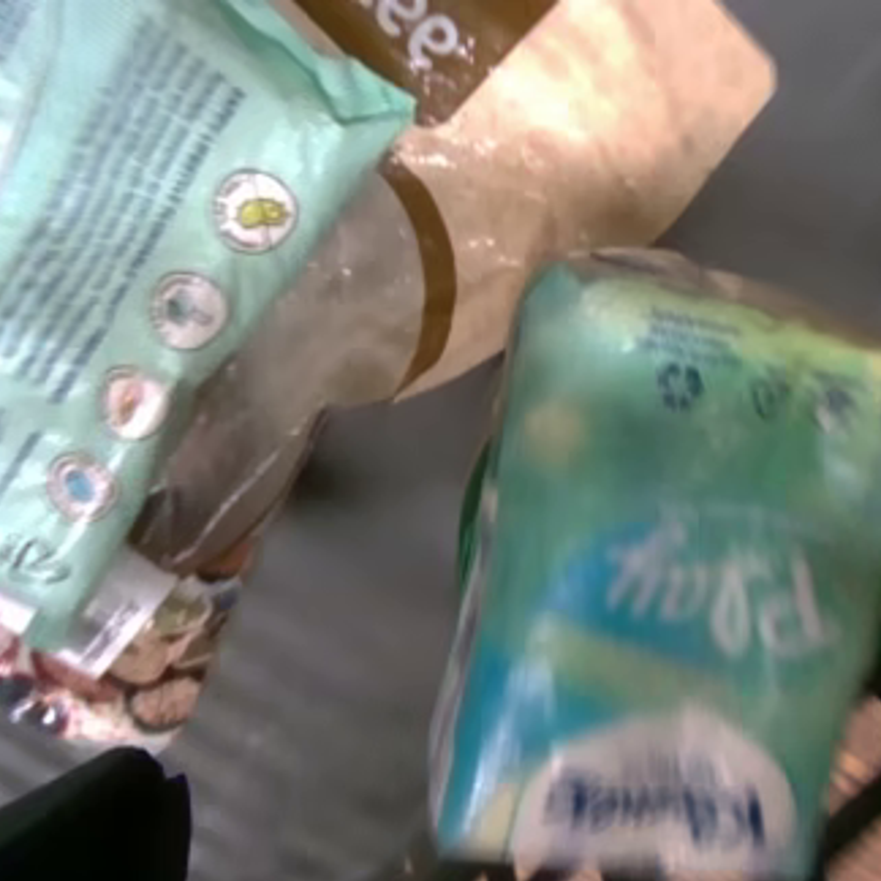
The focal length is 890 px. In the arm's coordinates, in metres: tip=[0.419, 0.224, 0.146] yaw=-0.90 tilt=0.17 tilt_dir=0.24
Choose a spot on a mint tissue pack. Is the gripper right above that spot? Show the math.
Mint tissue pack: pixel (58, 175)
Spot straight below the gripper: (550, 676)
Offset right in the picture ≈ -0.086 m
Offset up in the picture ≈ 0.067 m
Picture right, in the arm's axes = (cos(yaw), sin(yaw)) = (cos(-0.90), sin(-0.90)) = (0.622, -0.783)
Picture up, in the arm's axes = (-sin(yaw), cos(yaw)) = (0.783, 0.622)
Move = offset right · picture right + offset up · picture up = -0.086 · (0.622, -0.783) + 0.067 · (0.783, 0.622) = (-0.001, 0.109) m
Target = tip + move = (0.419, 0.224) + (-0.001, 0.109) = (0.418, 0.333) m
Length of the move = √((-0.001)² + 0.109²) = 0.109 m
Lined up (within 0.02 m)? 0.109 ≥ 0.02, so no
